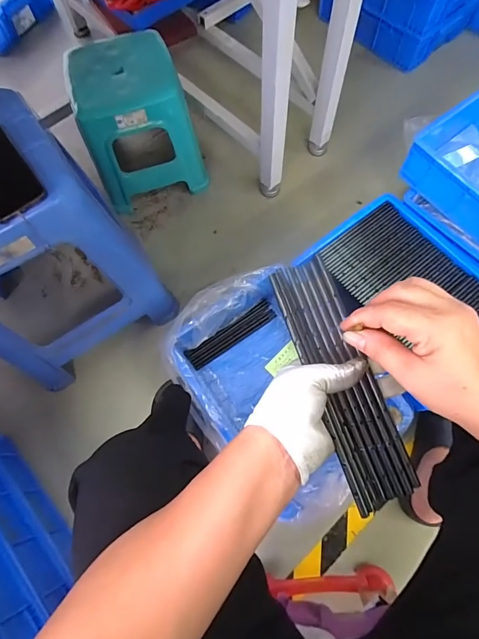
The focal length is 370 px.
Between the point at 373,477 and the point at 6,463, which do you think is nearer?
the point at 373,477

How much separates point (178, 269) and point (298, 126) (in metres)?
0.51

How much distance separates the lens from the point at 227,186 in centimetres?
100.9

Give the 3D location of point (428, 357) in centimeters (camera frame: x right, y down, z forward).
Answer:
(13.5, 2.7, 26.2)

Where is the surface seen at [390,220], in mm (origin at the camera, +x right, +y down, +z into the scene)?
(346, -226, 839)

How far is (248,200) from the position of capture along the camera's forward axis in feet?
3.27

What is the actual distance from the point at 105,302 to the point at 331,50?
79.0 centimetres

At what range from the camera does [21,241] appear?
0.50m

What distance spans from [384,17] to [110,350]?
48.08 inches

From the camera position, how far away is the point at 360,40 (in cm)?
115.0

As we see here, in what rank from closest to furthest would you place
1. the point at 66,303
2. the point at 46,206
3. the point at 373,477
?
the point at 373,477
the point at 46,206
the point at 66,303

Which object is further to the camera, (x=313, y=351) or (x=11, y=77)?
(x=11, y=77)

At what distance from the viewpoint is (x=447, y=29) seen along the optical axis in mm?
1116

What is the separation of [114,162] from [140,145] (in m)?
0.29

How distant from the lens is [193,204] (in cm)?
99.4

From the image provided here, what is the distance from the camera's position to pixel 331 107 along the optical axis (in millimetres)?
899

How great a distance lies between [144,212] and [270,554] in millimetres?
845

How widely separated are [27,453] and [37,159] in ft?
1.93

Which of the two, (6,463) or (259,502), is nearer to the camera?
(259,502)

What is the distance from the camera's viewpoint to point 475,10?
1195 millimetres

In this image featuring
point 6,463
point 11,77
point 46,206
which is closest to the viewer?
point 46,206

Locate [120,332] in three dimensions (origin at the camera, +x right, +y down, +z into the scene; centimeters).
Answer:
(-26.9, 3.1, 83.0)

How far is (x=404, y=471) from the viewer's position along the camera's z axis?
321 mm
